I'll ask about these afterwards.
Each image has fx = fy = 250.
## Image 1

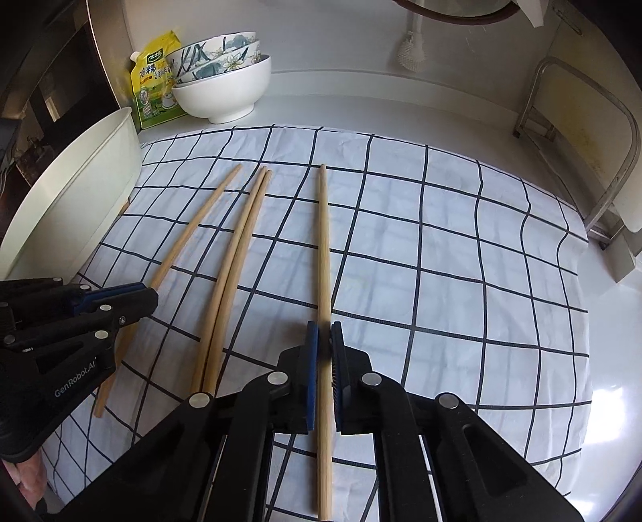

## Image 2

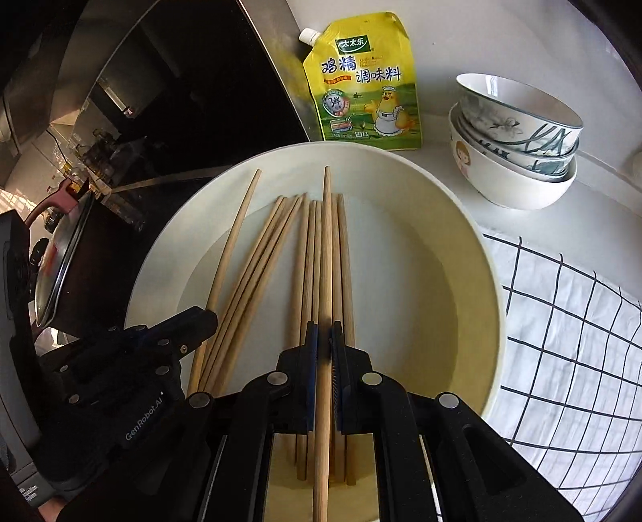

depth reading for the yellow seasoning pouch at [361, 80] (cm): 21.2
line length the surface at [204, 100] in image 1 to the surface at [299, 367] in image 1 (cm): 29.5
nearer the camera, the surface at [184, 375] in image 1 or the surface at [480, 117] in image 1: surface at [184, 375] in image 1
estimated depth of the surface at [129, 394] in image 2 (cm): 6.9
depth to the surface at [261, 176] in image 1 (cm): 18.8
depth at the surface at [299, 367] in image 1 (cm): 8.2
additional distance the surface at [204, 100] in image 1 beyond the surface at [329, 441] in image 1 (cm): 11.0
